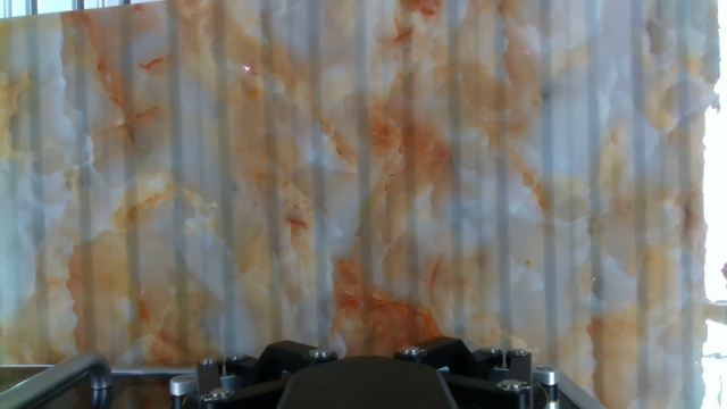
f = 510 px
- Looking at this photo, what's the depth of the surface at (665, 114)? Tell me briefly.
- Maybe 45.2 cm.
- Distance, the surface at (645, 134) to the surface at (665, 114)? Tell me briefly.
- approx 2.5 cm
- How far off is the surface at (216, 105) from whoever took this picture? Answer in a sentence.
- The surface at (216, 105) sits about 44.4 cm away.
- How distant is the surface at (649, 188) from the surface at (216, 105)? Tell me briefly.
- Looks like 38.5 cm.
- distance from the surface at (640, 359) to the surface at (628, 207)? Tell me briefly.
- 13.5 cm or so.
